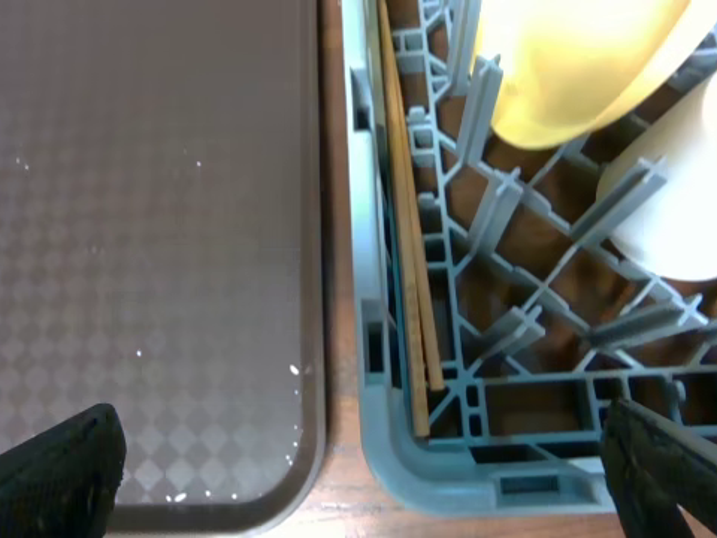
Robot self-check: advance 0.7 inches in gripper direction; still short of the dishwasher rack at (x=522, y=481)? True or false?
true

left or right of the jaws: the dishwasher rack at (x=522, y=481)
right

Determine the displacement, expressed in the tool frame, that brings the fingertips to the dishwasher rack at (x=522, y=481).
right by 2.1 inches / down by 2.2 inches / forward by 1.6 inches

